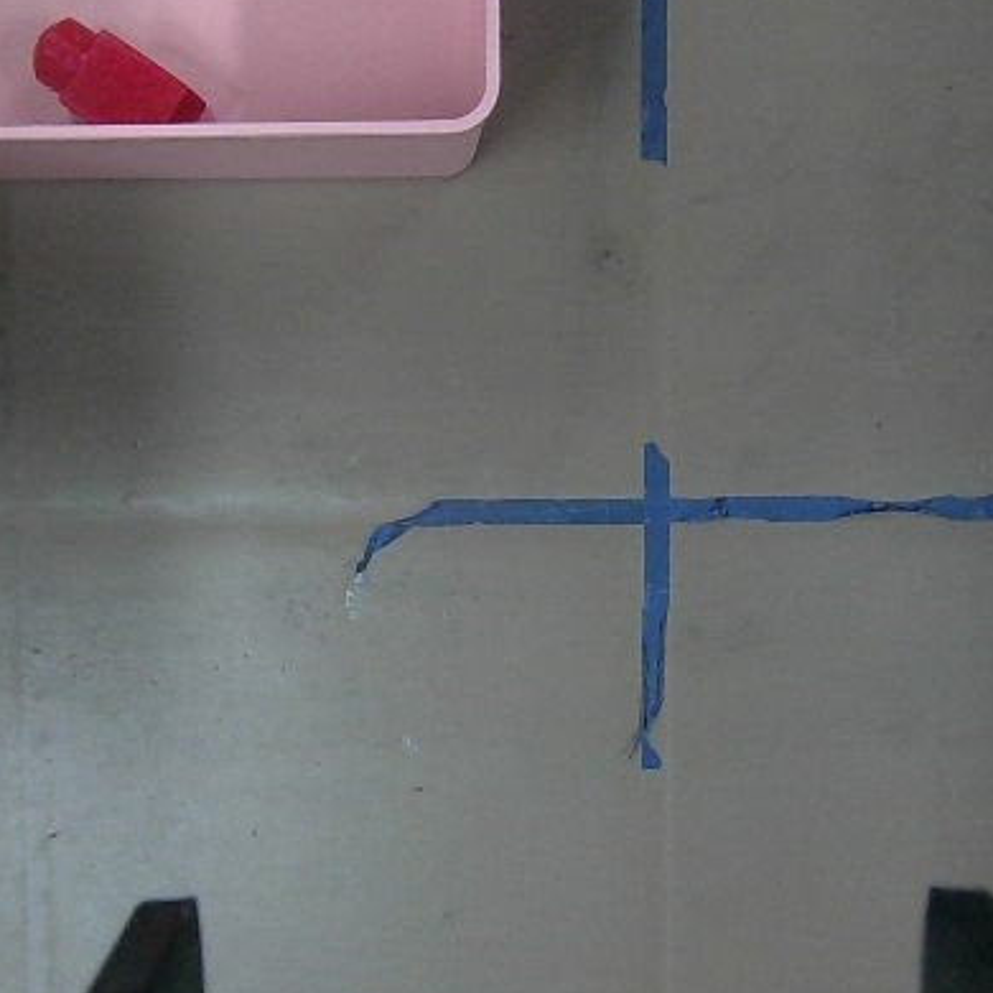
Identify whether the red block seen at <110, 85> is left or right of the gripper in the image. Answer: left
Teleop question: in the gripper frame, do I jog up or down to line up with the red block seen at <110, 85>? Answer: up
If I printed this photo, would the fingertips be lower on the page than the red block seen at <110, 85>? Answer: yes
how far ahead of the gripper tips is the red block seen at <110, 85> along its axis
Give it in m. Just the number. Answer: 0.289
